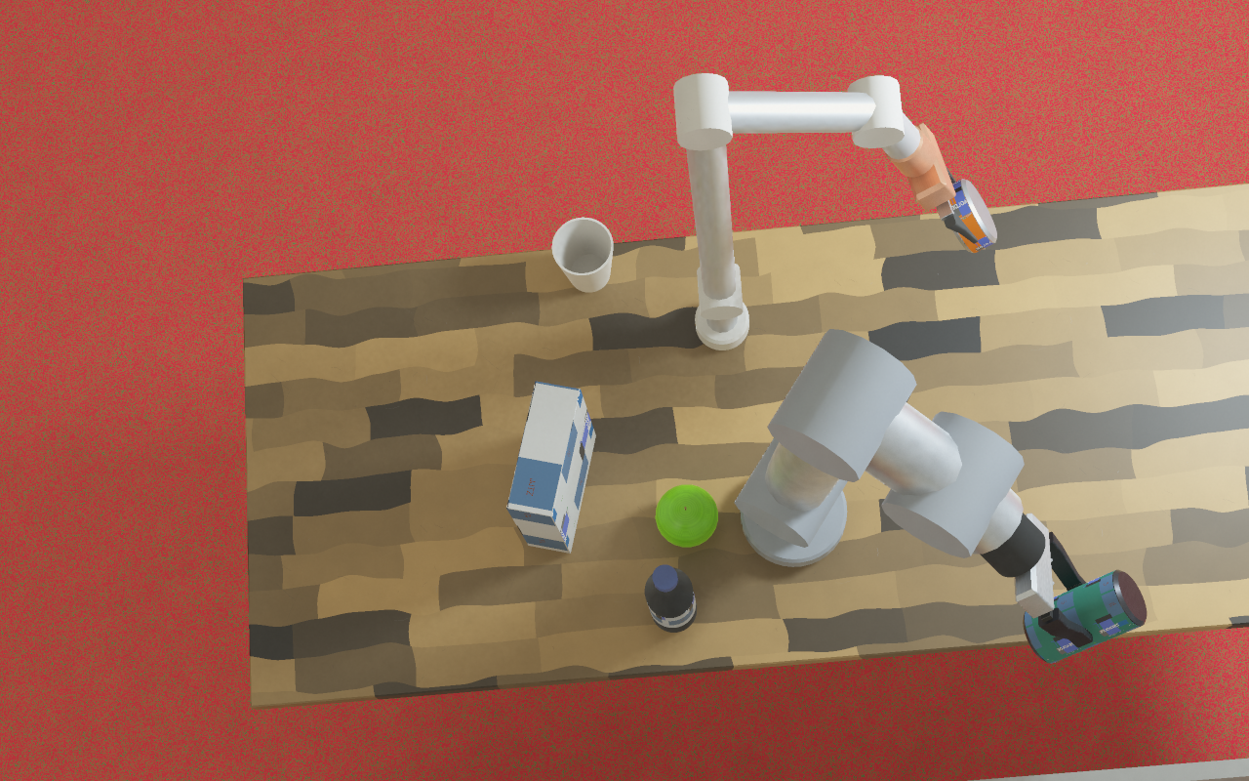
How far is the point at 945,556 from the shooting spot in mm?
2519

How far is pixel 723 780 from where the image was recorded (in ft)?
10.314

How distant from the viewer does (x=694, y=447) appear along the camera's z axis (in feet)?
8.478

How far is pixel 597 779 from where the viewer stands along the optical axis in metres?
3.159

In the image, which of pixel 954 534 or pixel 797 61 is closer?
pixel 954 534

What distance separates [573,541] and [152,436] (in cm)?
112.0

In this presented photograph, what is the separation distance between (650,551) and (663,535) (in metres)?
0.047

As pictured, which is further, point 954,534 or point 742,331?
point 742,331

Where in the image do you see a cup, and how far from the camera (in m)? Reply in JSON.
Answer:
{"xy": [584, 253], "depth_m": 2.662}

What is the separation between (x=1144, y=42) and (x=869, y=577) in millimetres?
1408

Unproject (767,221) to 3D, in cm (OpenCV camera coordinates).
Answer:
(25.2, -29.8, 340.7)

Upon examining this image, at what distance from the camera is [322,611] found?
2.558 m

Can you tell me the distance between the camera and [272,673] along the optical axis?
8.334 feet

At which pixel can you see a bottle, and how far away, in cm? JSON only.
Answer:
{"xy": [670, 598], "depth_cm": 235.4}

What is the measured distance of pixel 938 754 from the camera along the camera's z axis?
313.1 cm

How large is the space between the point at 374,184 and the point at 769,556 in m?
1.306

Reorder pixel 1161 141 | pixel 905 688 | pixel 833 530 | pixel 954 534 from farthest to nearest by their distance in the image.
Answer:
pixel 1161 141
pixel 905 688
pixel 833 530
pixel 954 534

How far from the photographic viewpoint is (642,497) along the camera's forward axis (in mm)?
2570

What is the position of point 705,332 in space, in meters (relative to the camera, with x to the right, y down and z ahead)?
(0.108, -0.078, 2.591)
